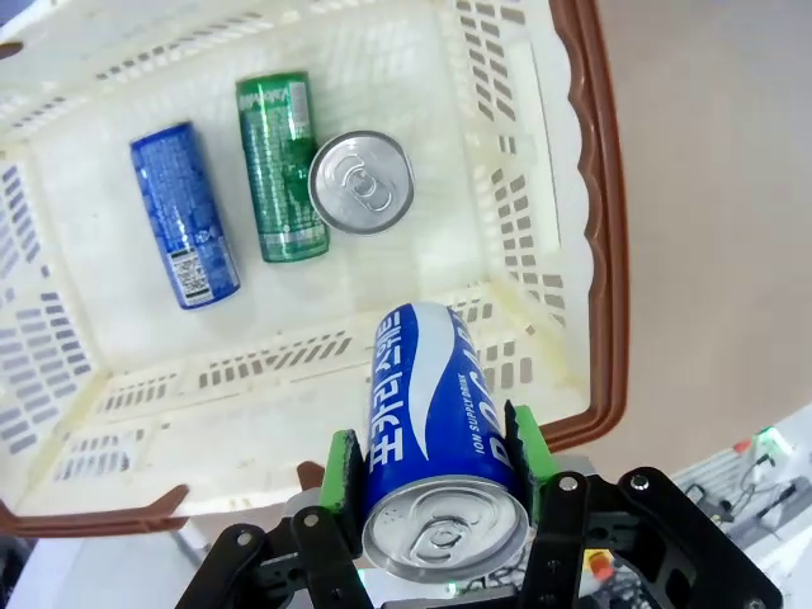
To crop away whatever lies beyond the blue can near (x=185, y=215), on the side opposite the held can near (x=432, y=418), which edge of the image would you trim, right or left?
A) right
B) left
B

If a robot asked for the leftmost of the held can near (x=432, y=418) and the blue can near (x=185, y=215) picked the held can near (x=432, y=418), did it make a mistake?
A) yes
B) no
A

